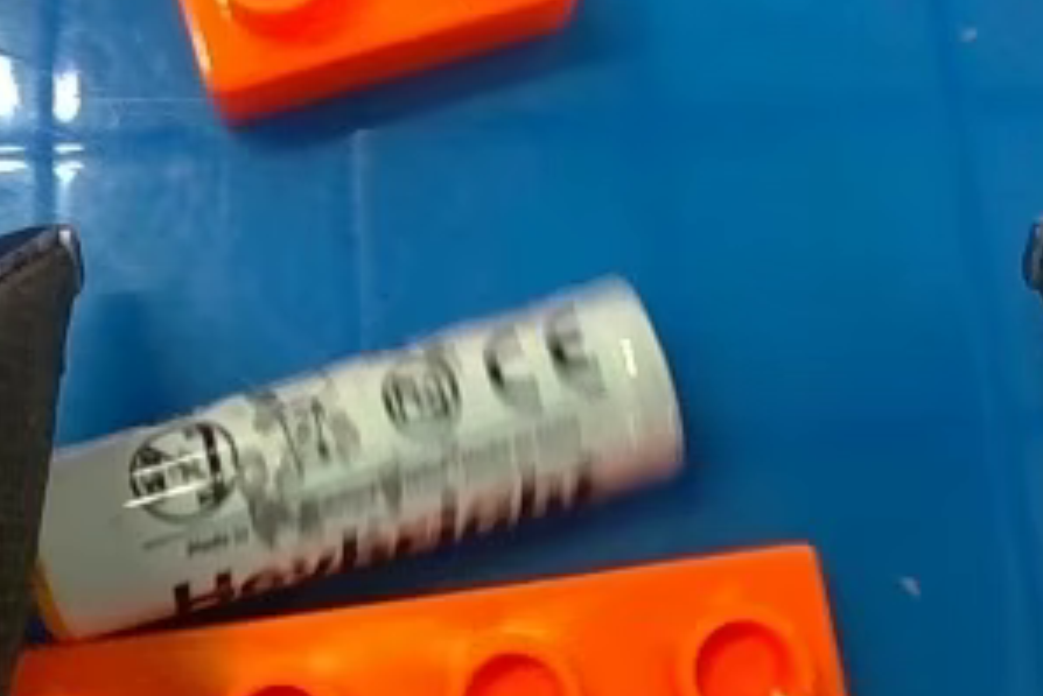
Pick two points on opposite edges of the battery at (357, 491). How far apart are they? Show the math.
Actual size: about 1.4 cm
Opposite edges: (320, 371), (378, 558)
Apparent size = sqrt((378 - 320)^2 + (558 - 371)^2) = 196 px
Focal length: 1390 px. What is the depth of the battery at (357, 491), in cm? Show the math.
Depth = focal length * actual size / apparent size = 1390 * 1.4 / 196 = 9.9 cm
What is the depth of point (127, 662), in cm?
9.4
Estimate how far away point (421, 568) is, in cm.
10.3
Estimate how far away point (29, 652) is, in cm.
9.4
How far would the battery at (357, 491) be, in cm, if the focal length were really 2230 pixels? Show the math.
Depth = focal length * actual size / apparent size = 2230 * 1.4 / 196 = 15.9 cm
